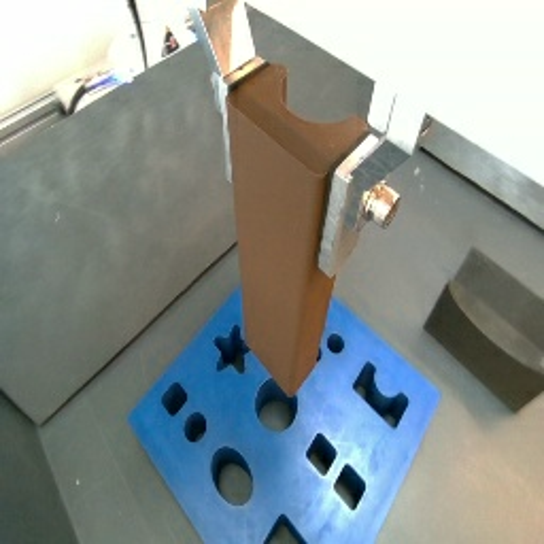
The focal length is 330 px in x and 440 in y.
Q: Distance from point (358, 90) to the blue board at (166, 406)? I need it in cm. Round it. Return JSON.
A: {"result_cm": 52}
Q: Let me know the depth of point (468, 236). I need it in cm. Round it. Return JSON.
A: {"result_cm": 50}
Q: Depth comparison between the blue board at (166, 406) and point (190, 77): which is farther? Return JSON.
A: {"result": "point (190, 77)"}
Q: So how far is point (468, 236) from point (372, 304)? I need it in cm. Round it. Return JSON.
A: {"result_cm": 18}
